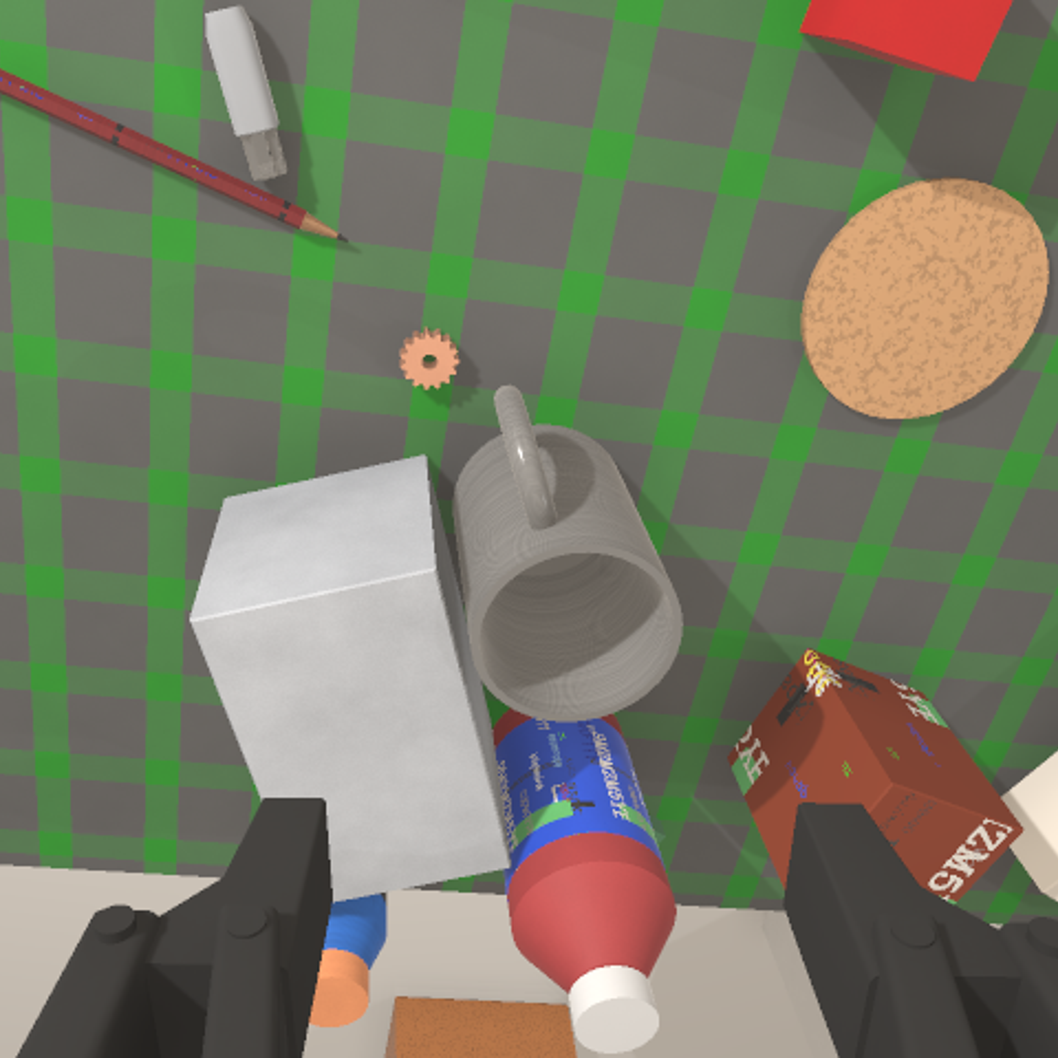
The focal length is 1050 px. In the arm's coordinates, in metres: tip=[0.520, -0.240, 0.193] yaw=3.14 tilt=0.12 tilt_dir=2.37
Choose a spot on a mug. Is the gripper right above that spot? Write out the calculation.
Mug: at (569, 605)
Where the gripper would land: (446, 293)
Gap right in the picture ≈ 0.046 m
Gap up in the picture ≈ -0.121 m
Picture right, in the arm's axes = (cos(yaw), sin(yaw)) = (cos(3.14), sin(3.14)) = (-1.000, 0.002)
Picture up, in the arm's axes = (-sin(yaw), cos(yaw)) = (-0.002, -1.000)
Move = gap right × picture right + gap up × picture up = 0.046 × (-1.000, 0.002) + (-0.121) × (-0.002, -1.000) = (-0.046, 0.121) m
Target = tip + move = (0.520, -0.240) + (-0.046, 0.121) = (0.474, -0.119) m
Length of the move = √((-0.046)² + 0.121²) = 0.129 m
Lined up (within 0.02 m)? 0.129 ≥ 0.02, so no
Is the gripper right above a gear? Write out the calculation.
Gear: at (433, 369)
Where the gripper would land: (446, 293)
Gap right in the picture ≈ -0.006 m
Gap up in the picture ≈ -0.026 m
Picture right, in the arm's axes = (cos(yaw), sin(yaw)) = (cos(3.14), sin(3.14)) = (-1.000, 0.002)
Picture up, in the arm's axes = (-sin(yaw), cos(yaw)) = (-0.002, -1.000)
Move = gap right × picture right + gap up × picture up = -0.006 × (-1.000, 0.002) + (-0.026) × (-0.002, -1.000) = (0.006, 0.026) m
Target = tip + move = (0.520, -0.240) + (0.006, 0.026) = (0.526, -0.214) m
Length of the move = √(0.006² + 0.026²) = 0.027 m
Lined up (within 0.02 m)? 0.027 ≥ 0.02, so no
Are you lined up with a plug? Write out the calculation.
Plug: at (245, 89)
Where the gripper would land: (446, 293)
Gap right in the picture ≈ -0.065 m
Gap up in the picture ≈ 0.074 m
Picture right, in the arm's axes = (cos(yaw), sin(yaw)) = (cos(3.14), sin(3.14)) = (-1.000, 0.002)
Picture up, in the arm's axes = (-sin(yaw), cos(yaw)) = (-0.002, -1.000)
Move = gap right × picture right + gap up × picture up = -0.065 × (-1.000, 0.002) + 0.074 × (-0.002, -1.000) = (0.065, -0.074) m
Target = tip + move = (0.520, -0.240) + (0.065, -0.074) = (0.585, -0.314) m
Length of the move = √(0.065² + (-0.074)²) = 0.098 m
Lined up (within 0.02 m)? 0.098 ≥ 0.02, so no
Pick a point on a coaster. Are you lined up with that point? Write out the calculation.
Coaster: at (924, 298)
Where the gripper would land: (446, 293)
Gap right in the picture ≈ 0.182 m
Gap up in the picture ≈ -0.008 m
Picture right, in the arm's axes = (cos(yaw), sin(yaw)) = (cos(3.14), sin(3.14)) = (-1.000, 0.002)
Picture up, in the arm's axes = (-sin(yaw), cos(yaw)) = (-0.002, -1.000)
Move = gap right × picture right + gap up × picture up = 0.182 × (-1.000, 0.002) + (-0.008) × (-0.002, -1.000) = (-0.182, 0.008) m
Target = tip + move = (0.520, -0.240) + (-0.182, 0.008) = (0.338, -0.232) m
Length of the move = √((-0.182)² + 0.008²) = 0.182 m
Lined up (within 0.02 m)? 0.182 ≥ 0.02, so no
